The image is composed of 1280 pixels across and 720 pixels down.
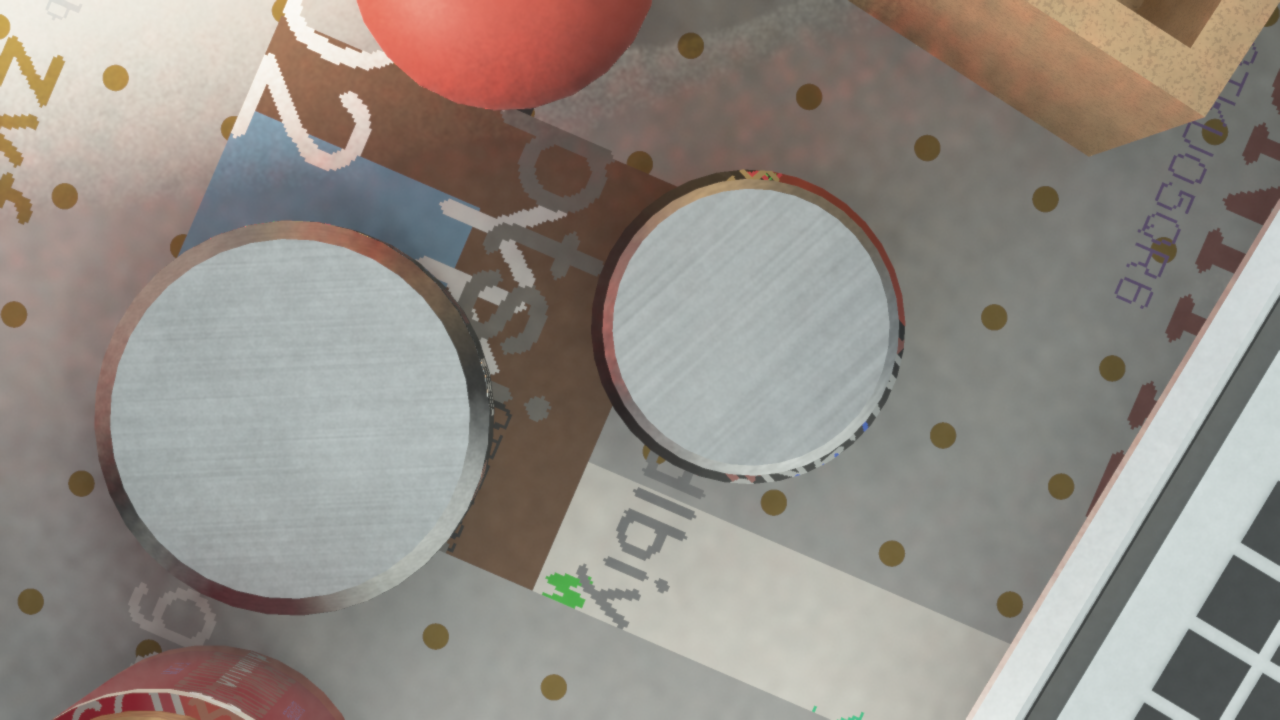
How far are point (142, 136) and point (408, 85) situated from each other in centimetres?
6.0

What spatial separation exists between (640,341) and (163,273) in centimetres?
12.5

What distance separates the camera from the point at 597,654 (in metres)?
0.82

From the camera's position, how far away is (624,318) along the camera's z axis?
28.42 inches

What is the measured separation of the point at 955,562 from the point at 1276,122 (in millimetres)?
122

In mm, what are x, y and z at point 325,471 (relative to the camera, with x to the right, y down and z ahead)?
(-67, 24, 790)

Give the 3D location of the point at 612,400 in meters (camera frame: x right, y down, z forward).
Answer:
(-0.006, 0.008, 0.742)

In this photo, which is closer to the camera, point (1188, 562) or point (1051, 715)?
point (1051, 715)

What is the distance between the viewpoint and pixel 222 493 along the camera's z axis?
2.592 ft

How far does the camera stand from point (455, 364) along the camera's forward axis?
31.08 inches

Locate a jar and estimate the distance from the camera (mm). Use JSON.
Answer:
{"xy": [748, 326], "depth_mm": 722}

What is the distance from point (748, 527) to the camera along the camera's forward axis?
82.5cm

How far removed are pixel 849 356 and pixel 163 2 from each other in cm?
19.6

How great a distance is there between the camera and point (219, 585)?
2.594ft

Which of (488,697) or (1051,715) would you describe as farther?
(488,697)

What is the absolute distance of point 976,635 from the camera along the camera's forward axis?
0.82 meters

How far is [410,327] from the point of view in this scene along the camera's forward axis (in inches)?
31.08
